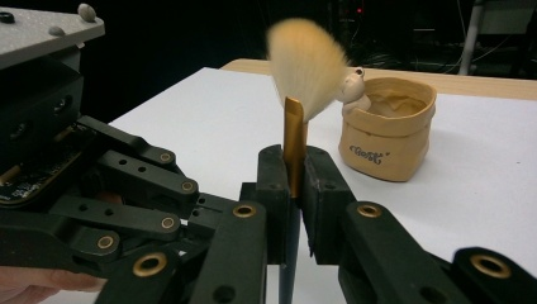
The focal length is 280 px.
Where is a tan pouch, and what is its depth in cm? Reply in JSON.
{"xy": [385, 132], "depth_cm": 22.9}
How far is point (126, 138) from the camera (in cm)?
13.8
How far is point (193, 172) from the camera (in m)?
0.349
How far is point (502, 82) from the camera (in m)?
0.379
